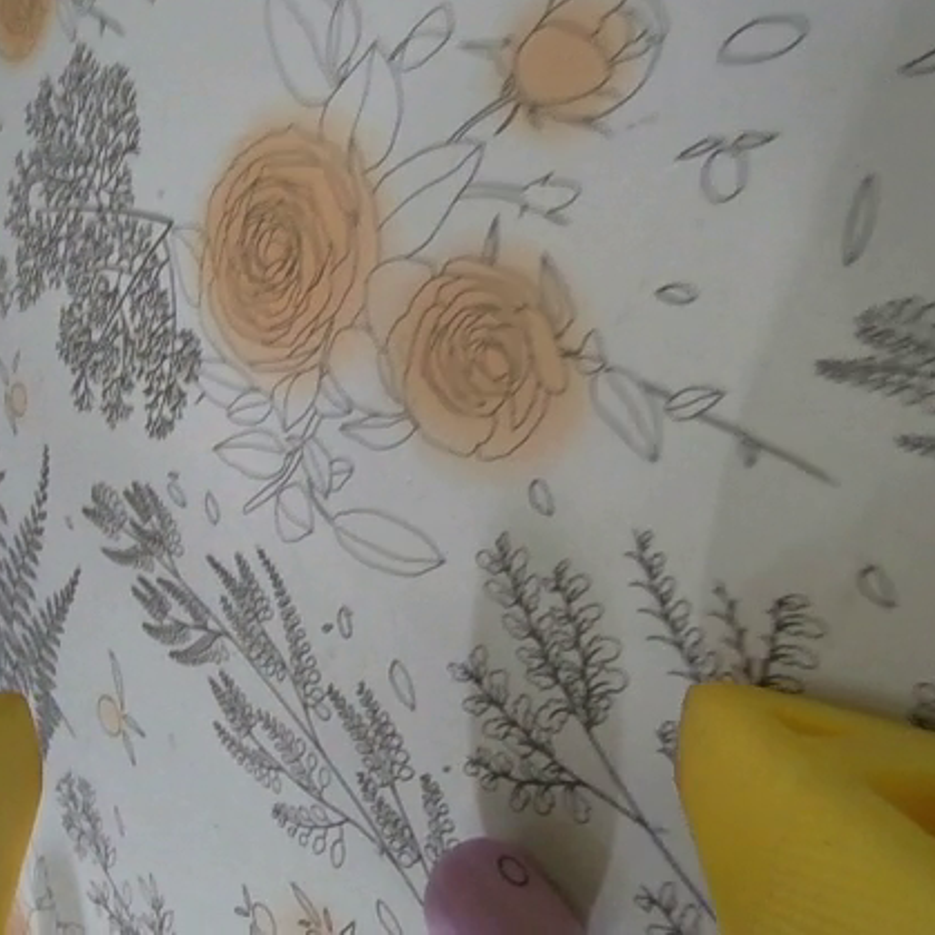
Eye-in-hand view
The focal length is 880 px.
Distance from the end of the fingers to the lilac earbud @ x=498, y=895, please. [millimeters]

33 mm

